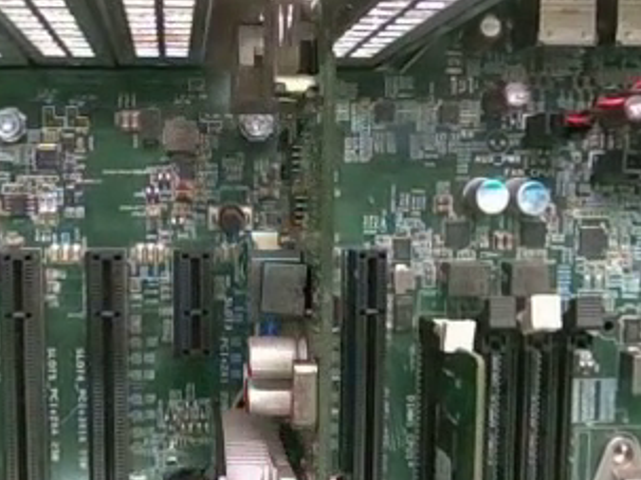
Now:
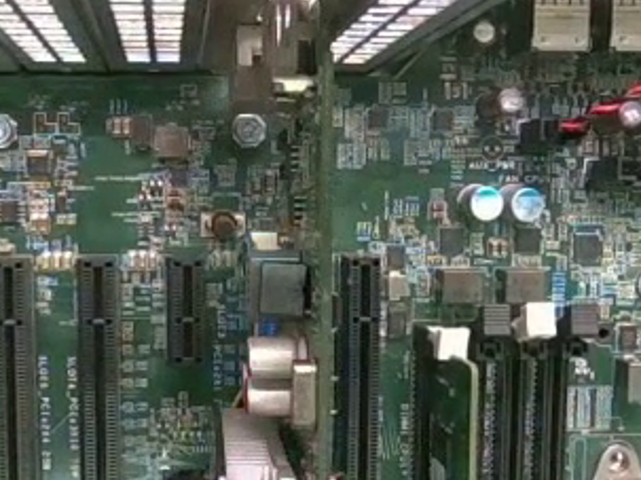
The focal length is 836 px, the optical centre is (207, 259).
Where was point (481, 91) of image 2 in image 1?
[486, 86]
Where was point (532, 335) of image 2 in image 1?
[537, 327]
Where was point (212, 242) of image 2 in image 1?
[219, 235]
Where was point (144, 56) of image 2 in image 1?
[154, 50]
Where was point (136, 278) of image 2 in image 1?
[144, 270]
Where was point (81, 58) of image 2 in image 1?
[90, 52]
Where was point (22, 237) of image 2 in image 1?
[31, 231]
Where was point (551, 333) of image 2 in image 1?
[556, 325]
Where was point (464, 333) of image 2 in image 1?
[470, 325]
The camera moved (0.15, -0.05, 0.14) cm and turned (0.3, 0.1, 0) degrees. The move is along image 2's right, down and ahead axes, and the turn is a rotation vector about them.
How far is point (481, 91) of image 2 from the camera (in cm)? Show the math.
In image 1: (486, 86)
Lens distortion: small
Without the rotation = (486, 86) rotated by (-0.3, -0.1, 0) degrees = (484, 91)
Parallax in x = 484 − 481 = 3 px, too small to triangulate
Depth by eye ≈ 19.9 cm
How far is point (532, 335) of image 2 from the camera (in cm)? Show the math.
In image 1: (537, 327)
Lens distortion: small
Without the rotation = (537, 327) rotated by (-0.3, -0.1, 0) degrees = (535, 331)
Parallax in y = 331 − 335 = -4 px, too small to triangulate
Depth by eye ≈ 18.5 cm
